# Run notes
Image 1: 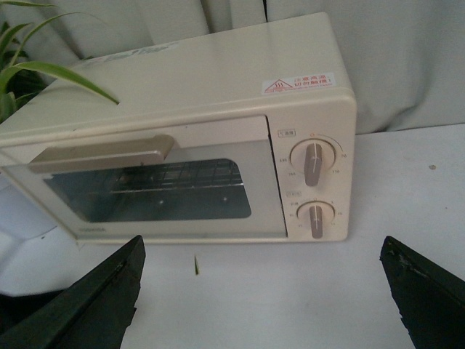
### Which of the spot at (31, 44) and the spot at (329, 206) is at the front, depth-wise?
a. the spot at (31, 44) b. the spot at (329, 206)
b

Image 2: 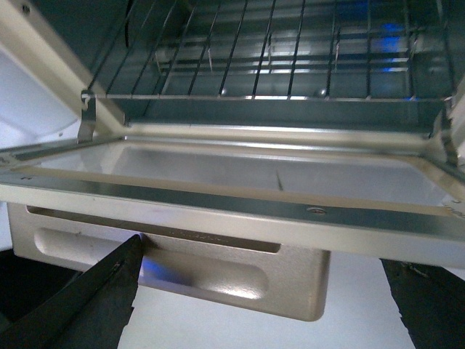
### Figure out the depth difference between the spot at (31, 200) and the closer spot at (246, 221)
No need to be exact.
2 cm.

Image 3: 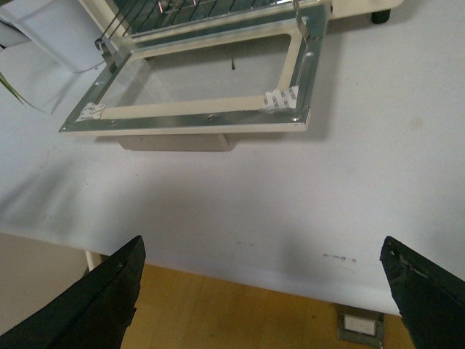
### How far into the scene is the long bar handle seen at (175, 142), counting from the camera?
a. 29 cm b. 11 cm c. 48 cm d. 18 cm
a

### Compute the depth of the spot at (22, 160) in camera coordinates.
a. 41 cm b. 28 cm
a

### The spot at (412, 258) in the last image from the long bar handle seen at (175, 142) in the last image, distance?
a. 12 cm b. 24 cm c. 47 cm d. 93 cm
b

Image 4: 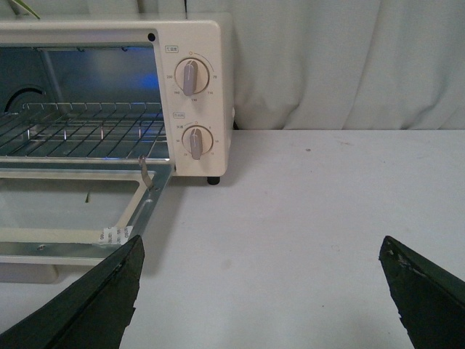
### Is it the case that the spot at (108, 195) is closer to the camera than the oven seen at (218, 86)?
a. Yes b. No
b

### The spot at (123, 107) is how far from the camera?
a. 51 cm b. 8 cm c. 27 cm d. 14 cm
a

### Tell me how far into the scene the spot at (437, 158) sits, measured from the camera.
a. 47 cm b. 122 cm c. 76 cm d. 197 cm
a

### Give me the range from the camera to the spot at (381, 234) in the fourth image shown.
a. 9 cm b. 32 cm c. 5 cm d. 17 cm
b

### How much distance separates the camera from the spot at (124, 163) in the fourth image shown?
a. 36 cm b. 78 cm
a

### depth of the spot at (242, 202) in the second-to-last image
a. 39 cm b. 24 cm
b

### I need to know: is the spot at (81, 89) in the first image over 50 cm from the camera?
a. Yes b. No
b

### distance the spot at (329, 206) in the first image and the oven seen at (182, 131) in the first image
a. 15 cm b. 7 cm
a

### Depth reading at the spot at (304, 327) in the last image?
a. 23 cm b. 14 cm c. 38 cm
a

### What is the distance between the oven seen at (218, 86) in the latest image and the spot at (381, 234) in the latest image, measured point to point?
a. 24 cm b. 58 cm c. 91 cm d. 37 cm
a

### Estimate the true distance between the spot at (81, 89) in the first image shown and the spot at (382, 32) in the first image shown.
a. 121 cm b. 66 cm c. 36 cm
c

